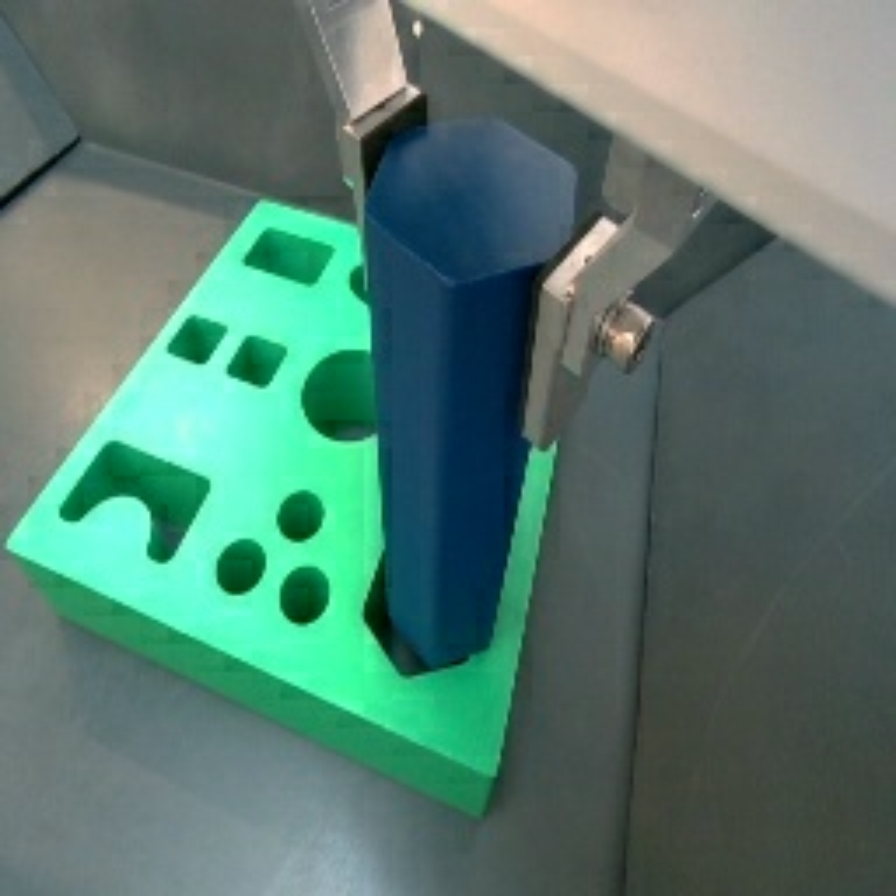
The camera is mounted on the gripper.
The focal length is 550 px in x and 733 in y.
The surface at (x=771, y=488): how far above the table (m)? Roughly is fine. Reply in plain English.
Its height is 0.06 m.
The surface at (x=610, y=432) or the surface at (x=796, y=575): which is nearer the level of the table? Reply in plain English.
The surface at (x=610, y=432) is lower.
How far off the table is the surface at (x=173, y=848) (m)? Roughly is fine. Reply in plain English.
It's 0.00 m up.
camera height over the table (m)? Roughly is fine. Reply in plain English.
The camera is at 0.26 m.
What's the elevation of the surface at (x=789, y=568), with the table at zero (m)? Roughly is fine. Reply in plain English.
It's 0.06 m up.
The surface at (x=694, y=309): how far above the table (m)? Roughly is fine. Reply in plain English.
Its height is 0.02 m.
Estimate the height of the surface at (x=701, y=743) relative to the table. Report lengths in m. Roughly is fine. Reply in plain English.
It's 0.03 m up.
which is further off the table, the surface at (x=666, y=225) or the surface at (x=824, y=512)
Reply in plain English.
It's the surface at (x=666, y=225).
